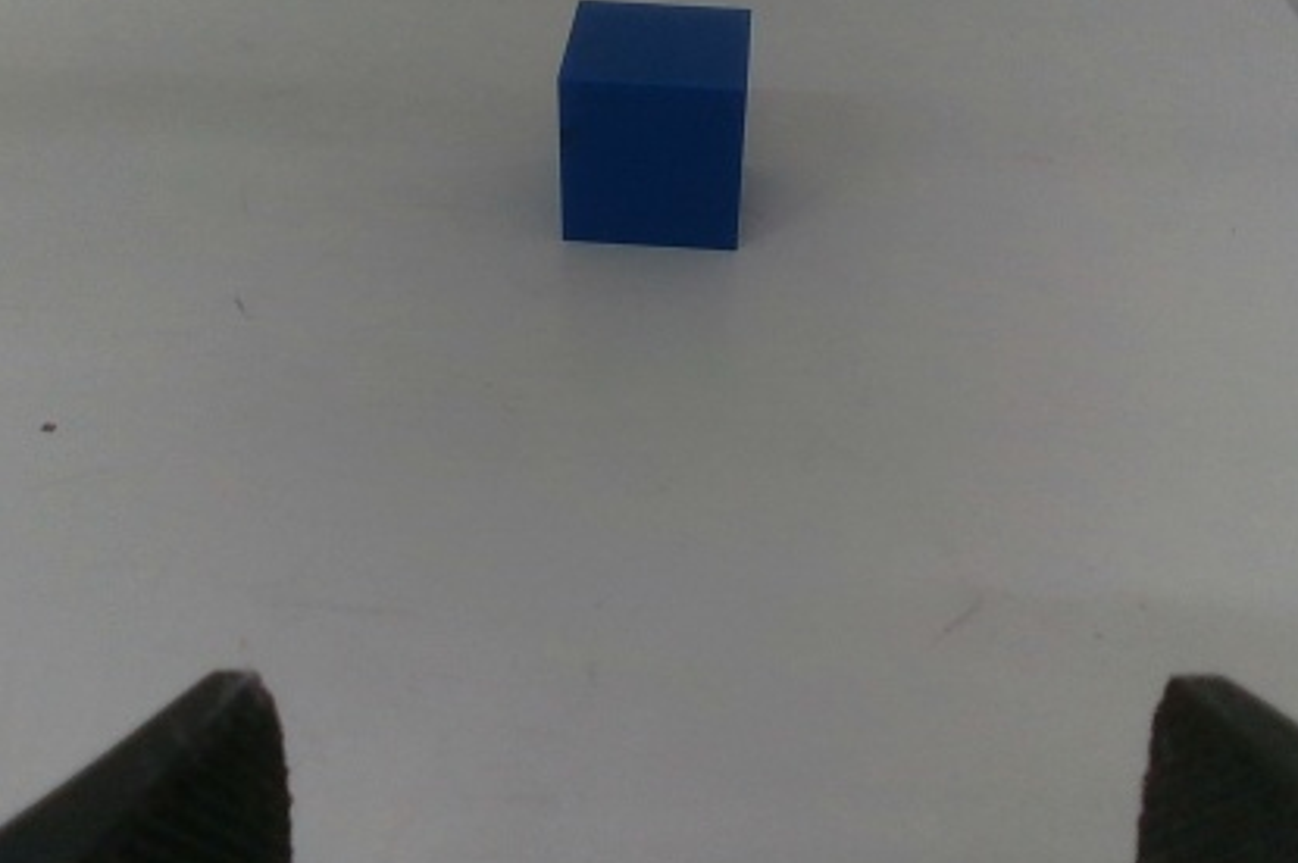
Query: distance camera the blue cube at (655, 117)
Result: Roughly 384 mm.
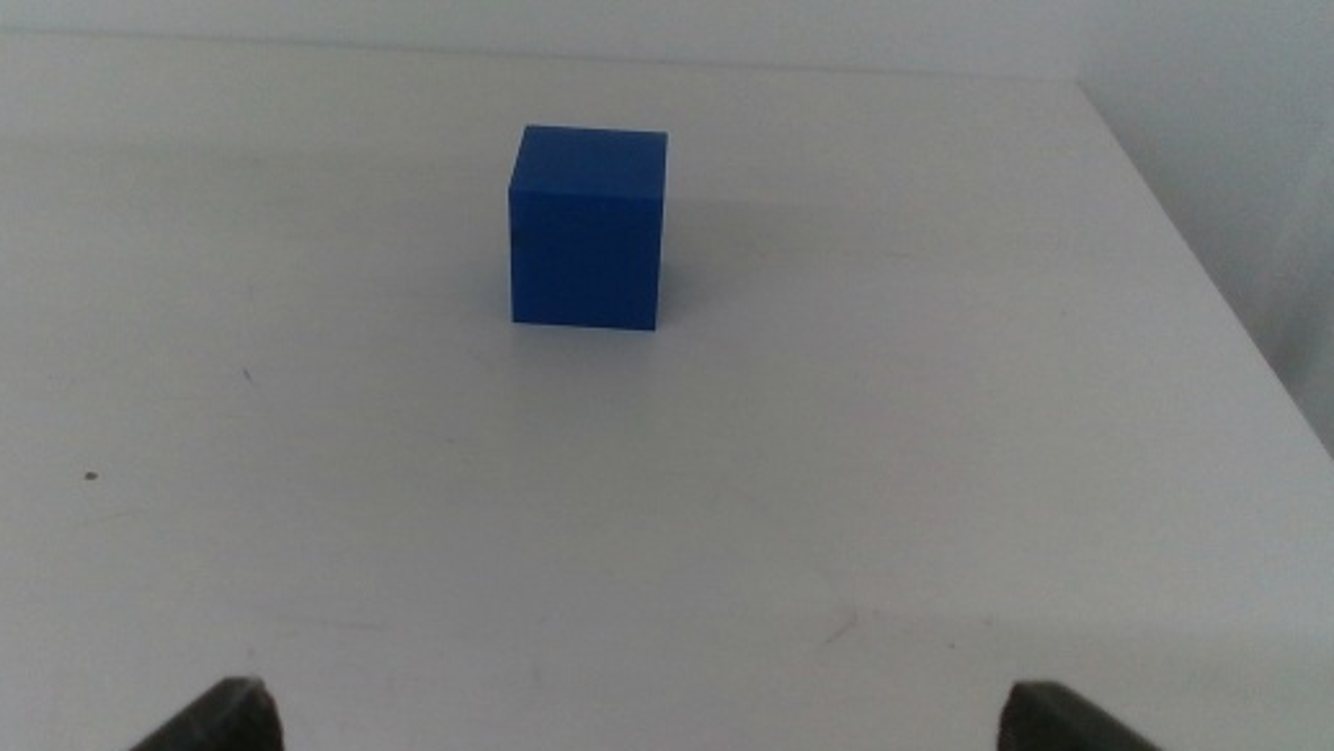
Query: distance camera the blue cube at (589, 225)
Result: Roughly 386 mm.
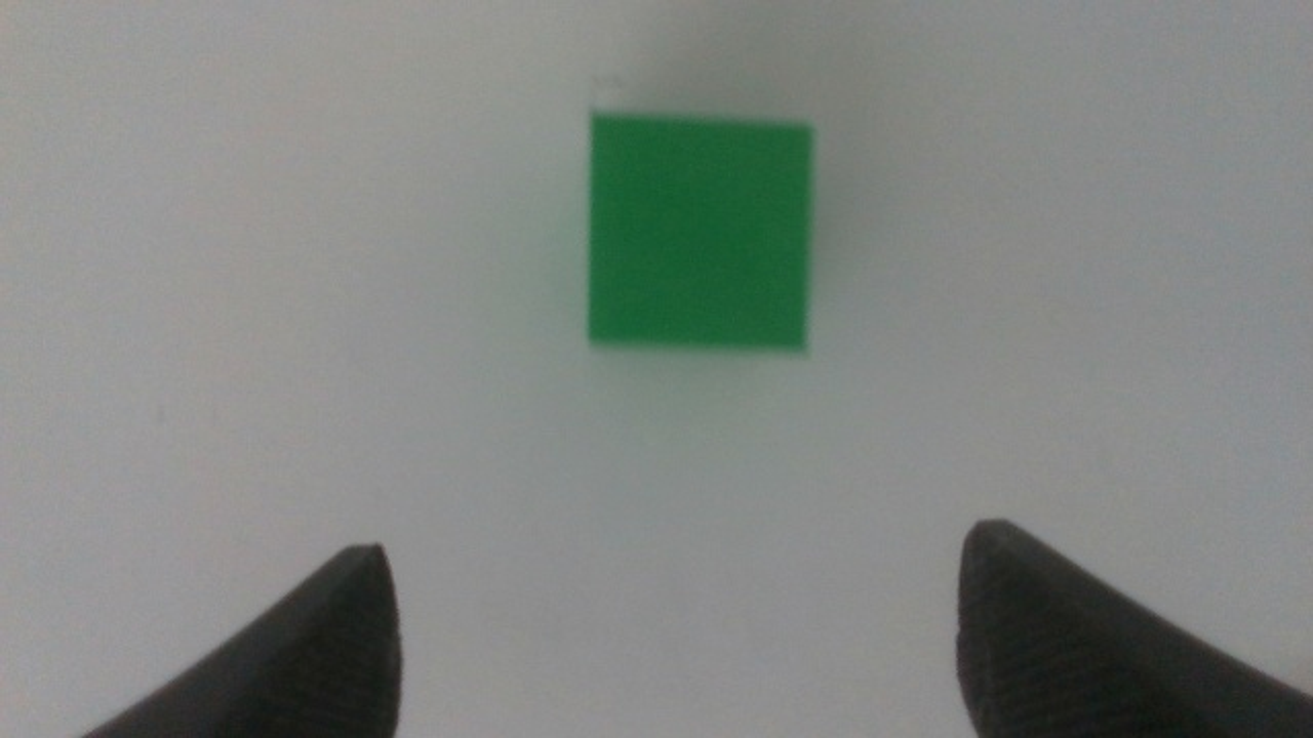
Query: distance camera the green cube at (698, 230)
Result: Roughly 198 mm.
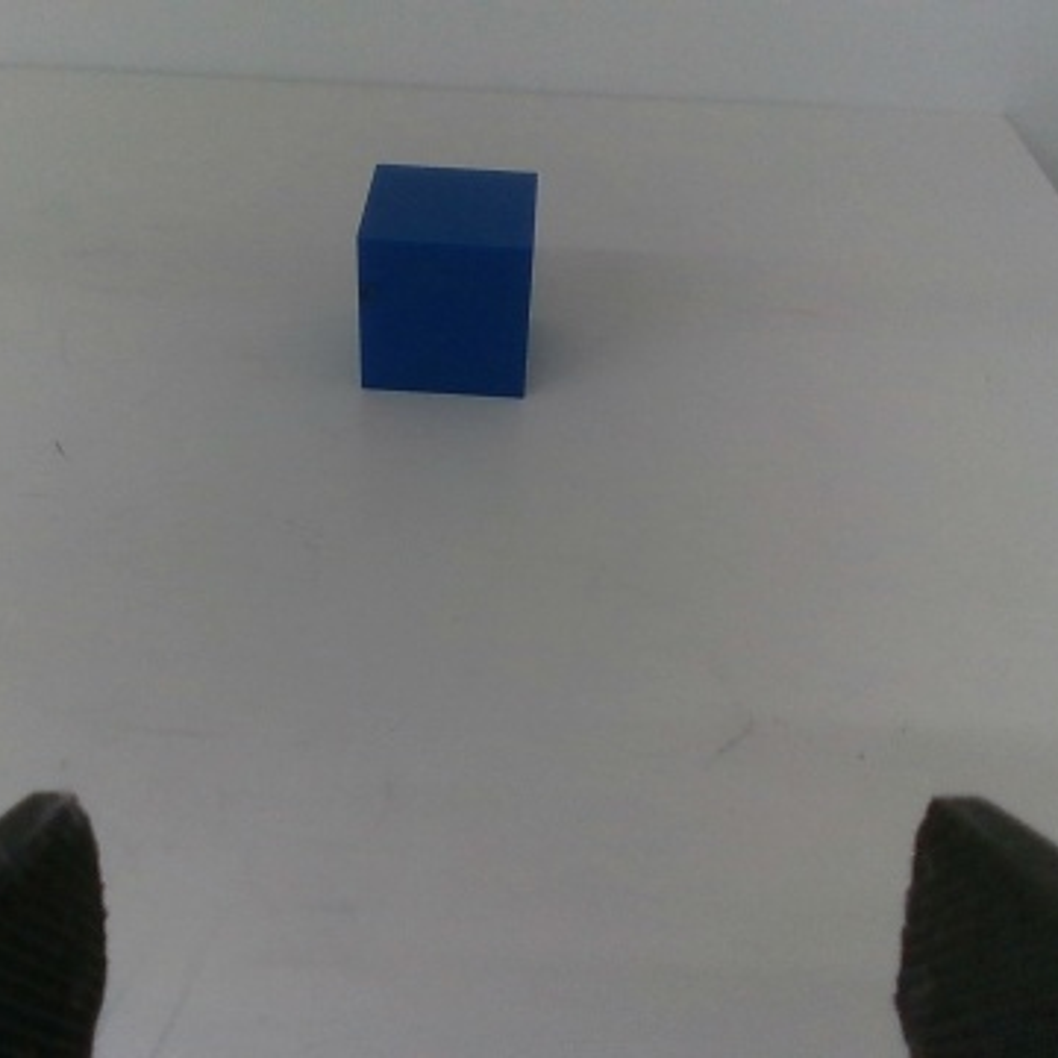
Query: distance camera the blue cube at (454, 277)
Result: Roughly 386 mm.
